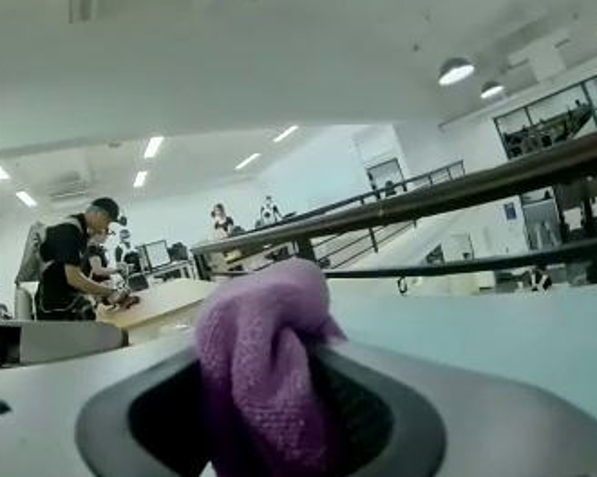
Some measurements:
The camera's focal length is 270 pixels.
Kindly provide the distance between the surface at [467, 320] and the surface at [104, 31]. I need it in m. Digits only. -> 3.27
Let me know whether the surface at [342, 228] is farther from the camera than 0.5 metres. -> Yes
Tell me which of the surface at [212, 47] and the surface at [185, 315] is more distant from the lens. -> surface at [212, 47]
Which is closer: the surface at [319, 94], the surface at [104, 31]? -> surface at [104, 31]
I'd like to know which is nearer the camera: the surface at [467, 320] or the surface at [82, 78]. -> surface at [467, 320]
